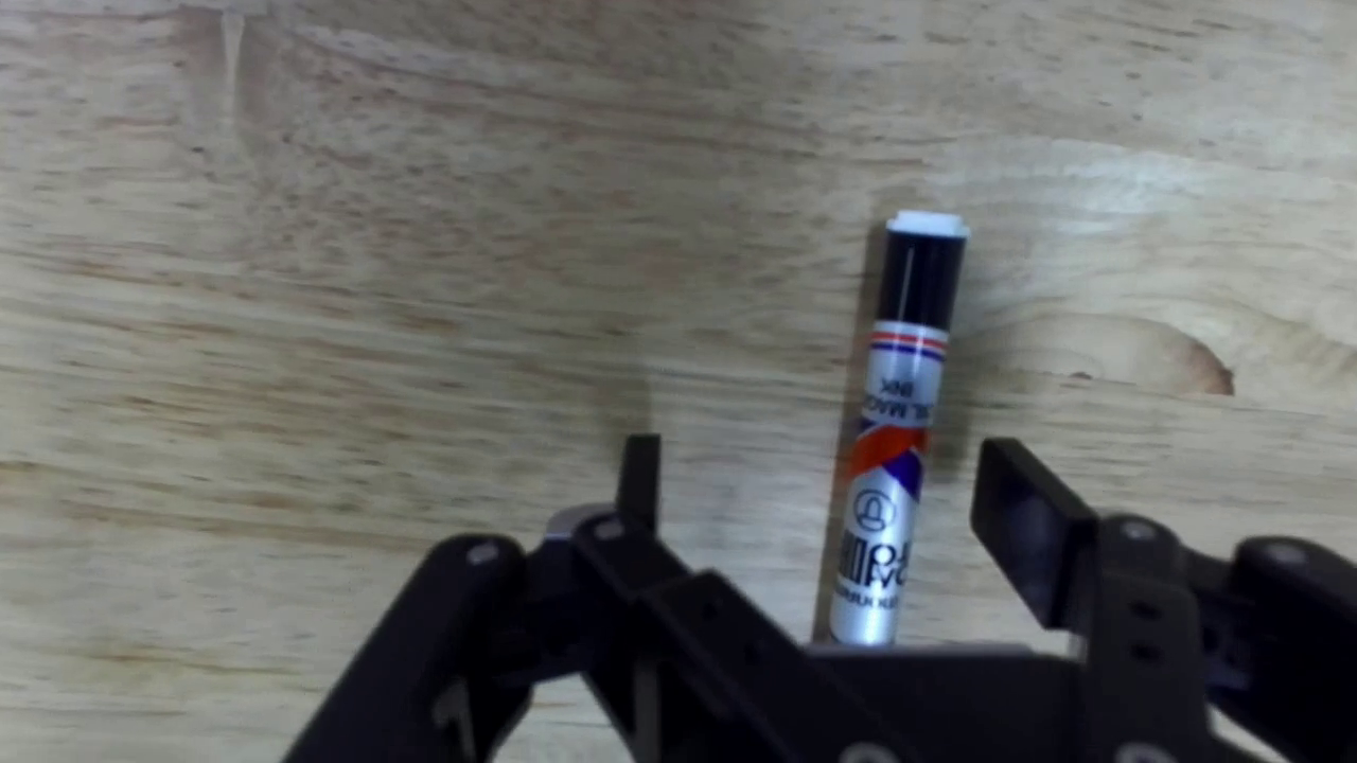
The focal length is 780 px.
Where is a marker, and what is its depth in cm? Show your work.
Position in the image: (926, 234)
Endpoints: (858, 423), (927, 433)
Apparent size = sqrt((927 - 858)**2 + (433 - 423)**2) = 70 px
Physical size ~ 1.4 cm
Distance = focal length * physical size / apparent size = 780 * 1.4 / 70 = 15.6 cm
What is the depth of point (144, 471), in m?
0.17
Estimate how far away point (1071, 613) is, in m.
0.13
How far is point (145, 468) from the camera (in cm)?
17.1
